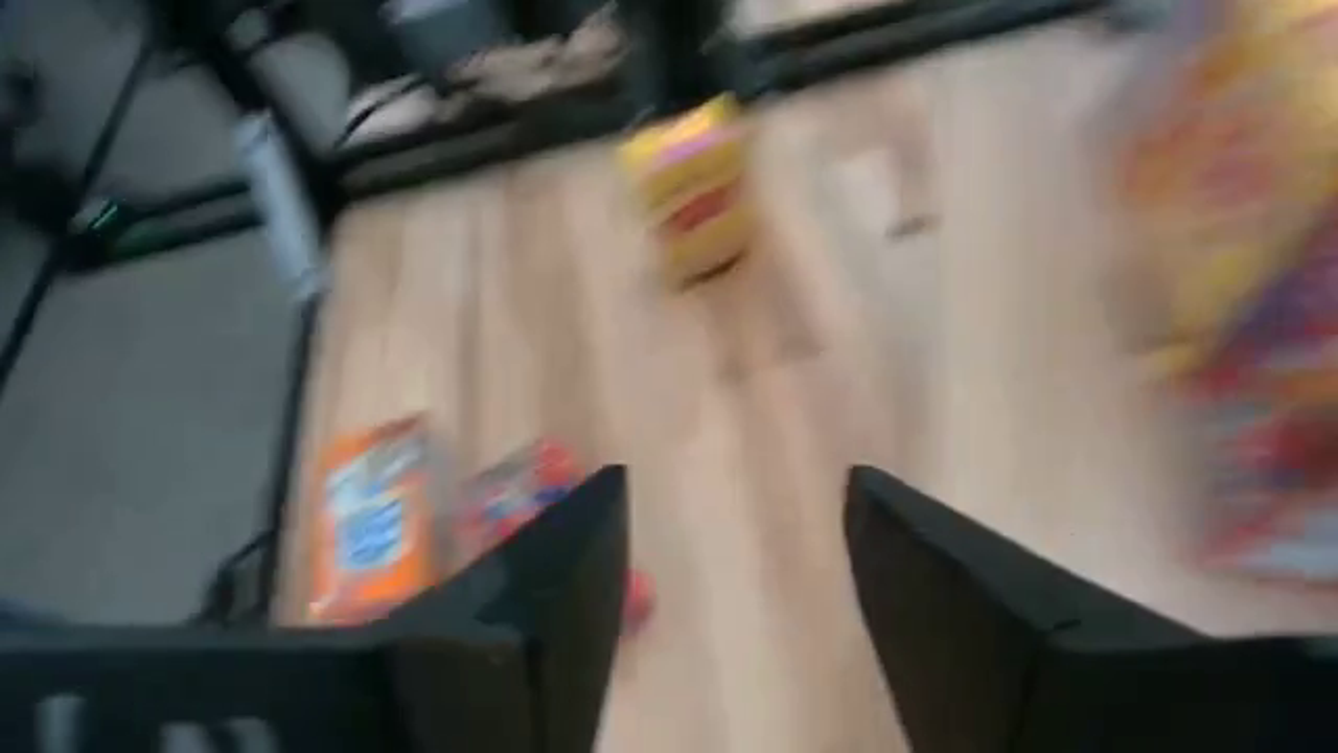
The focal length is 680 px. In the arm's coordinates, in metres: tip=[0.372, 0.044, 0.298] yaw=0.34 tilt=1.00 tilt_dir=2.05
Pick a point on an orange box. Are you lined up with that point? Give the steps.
Orange box: pixel (373, 572)
Where the gripper would land if it went straight down: (813, 751)
Error right in the image ≈ -0.245 m
Error up in the image ≈ 0.091 m
Image right, in the arm's axes = (cos(yaw), sin(yaw)) = (cos(0.34), sin(0.34)) = (0.943, 0.333)
Image up, in the arm's axes = (-sin(yaw), cos(yaw)) = (-0.333, 0.943)
Move = error right · image right + error up · image up = -0.245 · (0.943, 0.333) + 0.091 · (-0.333, 0.943) = (-0.261, 0.004) m
New position = tip + move = (0.372, 0.044) + (-0.261, 0.004) = (0.111, 0.048) m
Distance to move = √((-0.261)² + 0.004²) = 0.261 m
Lined up (within 0.02 m)? 0.261 ≥ 0.02, so no
